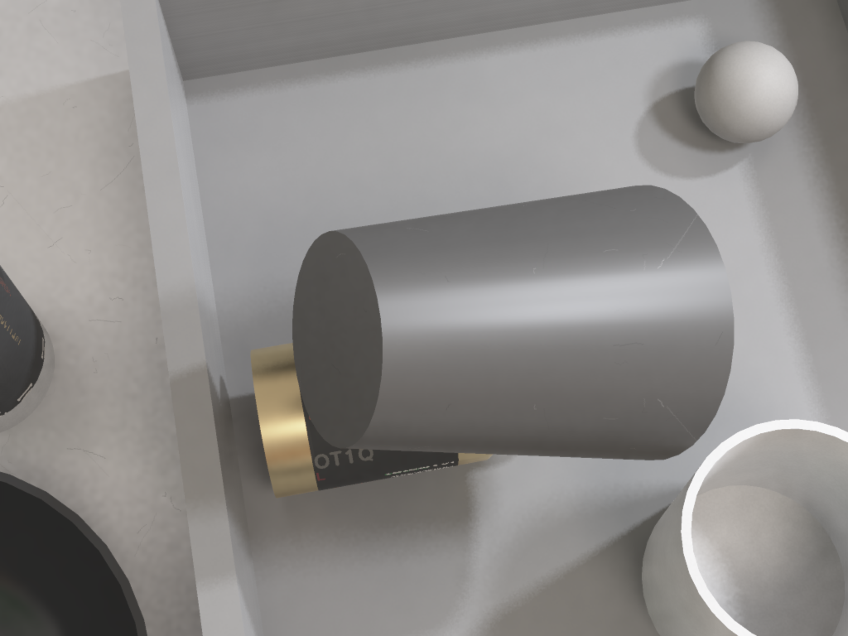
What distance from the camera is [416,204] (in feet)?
1.813

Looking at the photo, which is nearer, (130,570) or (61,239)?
(130,570)

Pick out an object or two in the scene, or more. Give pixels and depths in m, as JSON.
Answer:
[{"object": "ball", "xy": [746, 92], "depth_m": 0.530}]

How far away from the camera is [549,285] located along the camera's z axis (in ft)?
1.282

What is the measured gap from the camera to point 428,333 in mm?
375

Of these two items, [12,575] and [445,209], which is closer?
[12,575]

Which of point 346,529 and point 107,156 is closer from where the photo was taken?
point 346,529

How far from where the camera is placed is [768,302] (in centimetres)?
53.9

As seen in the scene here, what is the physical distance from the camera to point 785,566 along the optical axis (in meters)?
0.499

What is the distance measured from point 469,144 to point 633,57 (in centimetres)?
7.9

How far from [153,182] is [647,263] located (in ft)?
0.574

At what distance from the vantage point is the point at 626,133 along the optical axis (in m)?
0.564

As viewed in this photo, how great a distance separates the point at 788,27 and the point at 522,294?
0.258 m

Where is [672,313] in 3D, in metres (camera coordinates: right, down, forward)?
(0.072, -0.001, 0.403)

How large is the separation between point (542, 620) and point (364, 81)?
22.8cm

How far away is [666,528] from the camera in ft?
1.506

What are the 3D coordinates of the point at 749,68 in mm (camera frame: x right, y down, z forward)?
(124, -95, 530)

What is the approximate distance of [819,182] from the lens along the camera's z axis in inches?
21.93
